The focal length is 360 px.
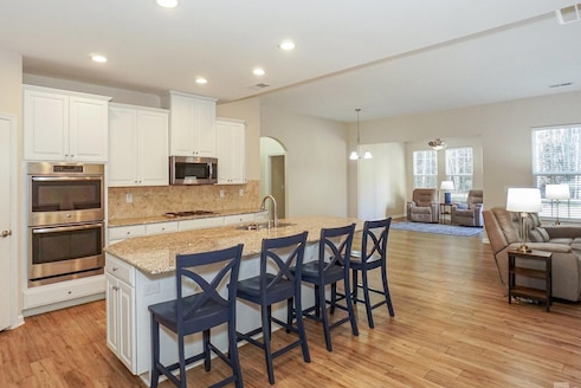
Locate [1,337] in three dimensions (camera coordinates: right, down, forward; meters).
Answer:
(-2.59, 1.29, 3.24)

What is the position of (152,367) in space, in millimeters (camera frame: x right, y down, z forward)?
(-899, 1128, 2331)

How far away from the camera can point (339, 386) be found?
2.37 meters

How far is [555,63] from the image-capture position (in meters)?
4.69

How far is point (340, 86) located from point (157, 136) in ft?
9.78

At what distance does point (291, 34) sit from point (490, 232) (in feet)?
11.0

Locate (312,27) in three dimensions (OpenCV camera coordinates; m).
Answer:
(0.19, -1.41, 3.05)

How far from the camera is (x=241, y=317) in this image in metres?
2.95

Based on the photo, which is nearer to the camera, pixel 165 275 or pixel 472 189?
pixel 165 275

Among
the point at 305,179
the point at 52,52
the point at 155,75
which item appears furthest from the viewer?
the point at 305,179

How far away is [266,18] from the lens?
9.45 ft

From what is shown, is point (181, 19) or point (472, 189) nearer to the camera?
point (181, 19)

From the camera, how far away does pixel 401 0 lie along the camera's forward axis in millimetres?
2579

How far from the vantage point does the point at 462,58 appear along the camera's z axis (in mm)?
4483

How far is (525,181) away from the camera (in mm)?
6819

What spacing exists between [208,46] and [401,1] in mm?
1806

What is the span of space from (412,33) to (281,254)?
88.8 inches

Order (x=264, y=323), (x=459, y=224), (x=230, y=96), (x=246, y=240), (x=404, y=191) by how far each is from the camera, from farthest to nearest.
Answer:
1. (x=404, y=191)
2. (x=459, y=224)
3. (x=230, y=96)
4. (x=246, y=240)
5. (x=264, y=323)

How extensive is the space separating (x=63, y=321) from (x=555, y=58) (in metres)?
6.43

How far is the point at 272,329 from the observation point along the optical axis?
322cm

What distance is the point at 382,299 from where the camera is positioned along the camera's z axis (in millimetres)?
4049

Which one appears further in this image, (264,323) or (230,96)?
(230,96)

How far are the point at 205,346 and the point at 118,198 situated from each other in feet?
9.94
